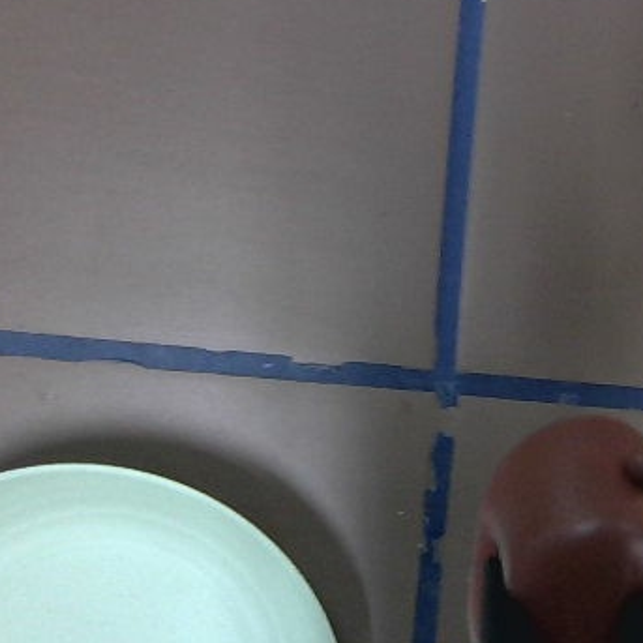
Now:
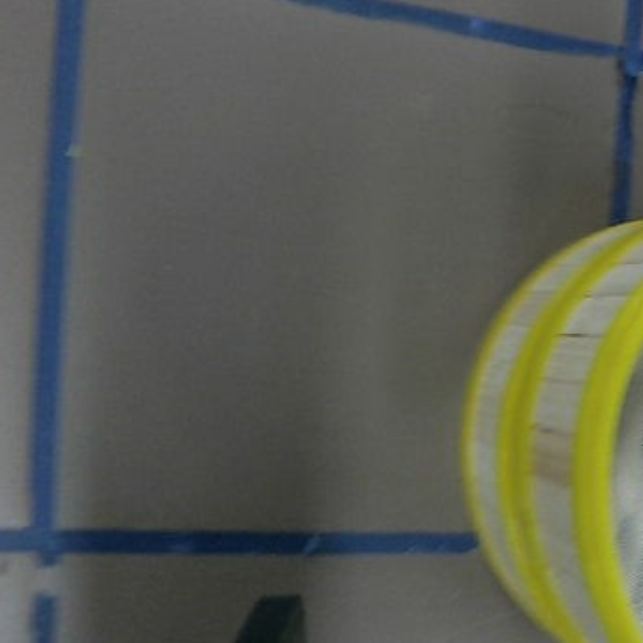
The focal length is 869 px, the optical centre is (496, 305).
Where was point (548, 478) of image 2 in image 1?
out of view
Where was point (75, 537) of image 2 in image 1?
[474, 380]
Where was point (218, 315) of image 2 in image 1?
[609, 167]
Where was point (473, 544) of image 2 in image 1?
out of view
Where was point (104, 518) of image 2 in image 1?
[498, 364]
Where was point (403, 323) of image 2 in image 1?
out of view
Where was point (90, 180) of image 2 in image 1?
[493, 25]
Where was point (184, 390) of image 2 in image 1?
[575, 242]
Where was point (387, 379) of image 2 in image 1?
out of view
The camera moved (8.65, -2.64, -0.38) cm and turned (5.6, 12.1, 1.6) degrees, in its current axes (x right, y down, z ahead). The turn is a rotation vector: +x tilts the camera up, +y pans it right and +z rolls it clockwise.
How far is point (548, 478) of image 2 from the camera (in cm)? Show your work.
Same point in image 1: out of view, so can't triangulate
Estimated depth ≈ 30.6 cm
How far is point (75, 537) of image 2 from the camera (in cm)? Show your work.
Same point in image 1: (474, 380)
Lens distortion: small
With the camera's turn undone = (474, 380) rotated by (-5.6, -12.1, -1.6) degrees = (288, 474)
Disparity in x = 288 - 75 = 213 px
Pixels from centre = 288 - 496 = -208 px
Depth = (focal length × move right - pixels from centre × move ahead) / disparity = (869 × 8.65 - (-208) × (-0.38)) / 213 = (7516.85 - 79.04) / 213 = 7437.81 / 213 = 34.9 cm
